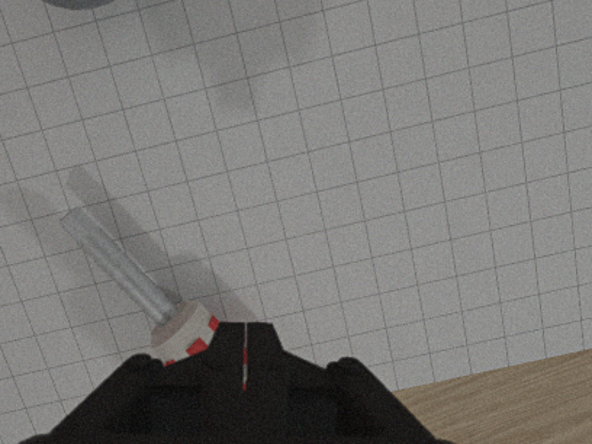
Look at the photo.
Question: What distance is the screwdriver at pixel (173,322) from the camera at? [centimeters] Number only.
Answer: 17.2

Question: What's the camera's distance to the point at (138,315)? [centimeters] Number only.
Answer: 19.3

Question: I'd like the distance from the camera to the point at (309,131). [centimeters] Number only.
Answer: 18.0

